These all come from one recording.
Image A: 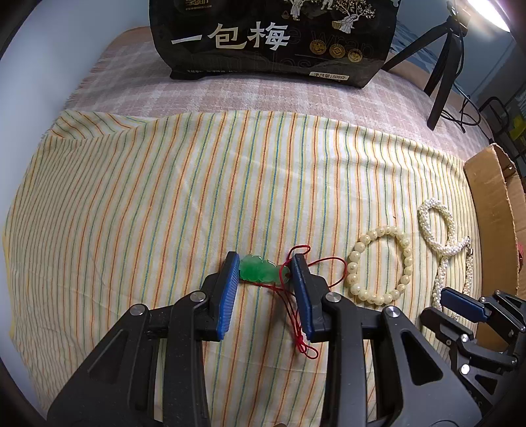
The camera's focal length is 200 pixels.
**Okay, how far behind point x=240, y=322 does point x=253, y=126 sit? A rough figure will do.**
approximately 4 cm

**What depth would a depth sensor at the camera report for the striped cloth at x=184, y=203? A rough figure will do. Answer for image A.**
approximately 13 cm

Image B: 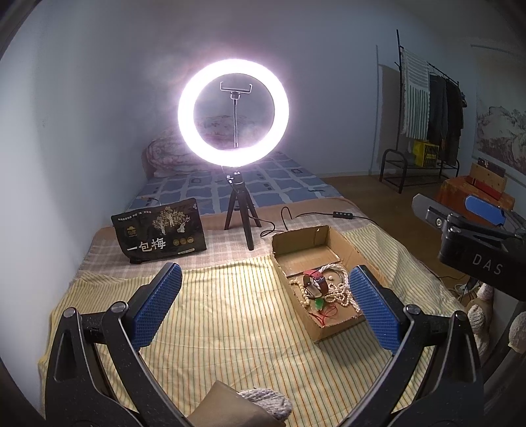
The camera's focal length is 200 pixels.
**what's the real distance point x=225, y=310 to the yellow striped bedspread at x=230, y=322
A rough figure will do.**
approximately 3 cm

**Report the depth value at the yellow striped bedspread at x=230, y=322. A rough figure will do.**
approximately 33 cm

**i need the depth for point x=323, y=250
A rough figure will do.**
approximately 50 cm

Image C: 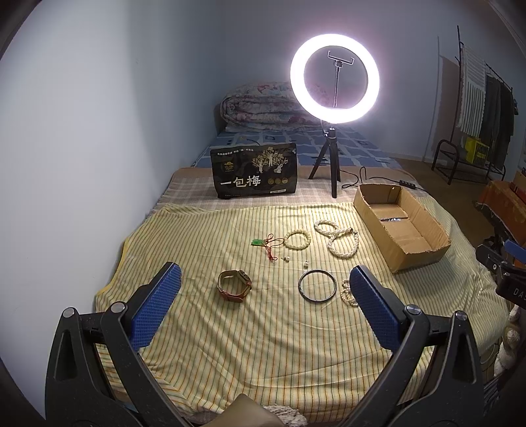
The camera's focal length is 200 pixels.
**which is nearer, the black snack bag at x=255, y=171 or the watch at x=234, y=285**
the watch

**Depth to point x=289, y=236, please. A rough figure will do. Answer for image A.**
approximately 13 cm

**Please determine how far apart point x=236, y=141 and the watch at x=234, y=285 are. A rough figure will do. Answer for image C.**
approximately 91 cm

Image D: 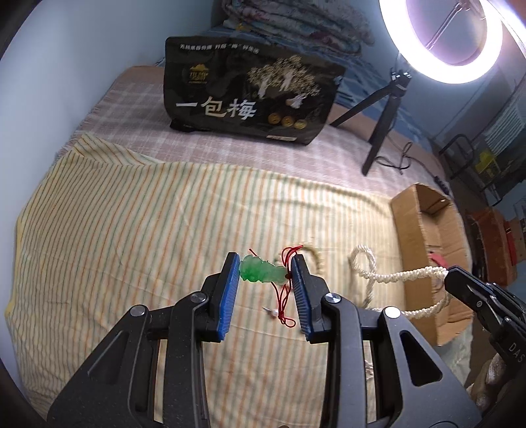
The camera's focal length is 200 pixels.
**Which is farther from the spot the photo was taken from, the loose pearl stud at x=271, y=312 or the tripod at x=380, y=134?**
the tripod

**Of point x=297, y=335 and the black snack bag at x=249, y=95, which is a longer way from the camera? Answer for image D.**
the black snack bag at x=249, y=95

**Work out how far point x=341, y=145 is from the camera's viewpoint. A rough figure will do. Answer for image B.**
approximately 190 cm

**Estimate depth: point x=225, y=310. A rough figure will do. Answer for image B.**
approximately 35 cm

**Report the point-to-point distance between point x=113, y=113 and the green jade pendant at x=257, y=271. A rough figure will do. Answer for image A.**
approximately 21 cm

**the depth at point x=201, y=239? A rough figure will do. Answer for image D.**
approximately 21 cm

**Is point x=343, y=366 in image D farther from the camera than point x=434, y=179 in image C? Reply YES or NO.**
NO

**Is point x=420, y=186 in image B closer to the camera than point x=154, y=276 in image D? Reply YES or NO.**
NO

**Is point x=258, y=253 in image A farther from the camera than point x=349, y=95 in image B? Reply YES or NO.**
NO

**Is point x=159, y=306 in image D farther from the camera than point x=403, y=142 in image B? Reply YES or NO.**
NO

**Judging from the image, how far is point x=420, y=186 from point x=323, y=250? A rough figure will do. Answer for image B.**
approximately 212 cm

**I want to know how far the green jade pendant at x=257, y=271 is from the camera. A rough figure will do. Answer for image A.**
approximately 12 cm

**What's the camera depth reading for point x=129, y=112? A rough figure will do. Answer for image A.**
approximately 15 cm

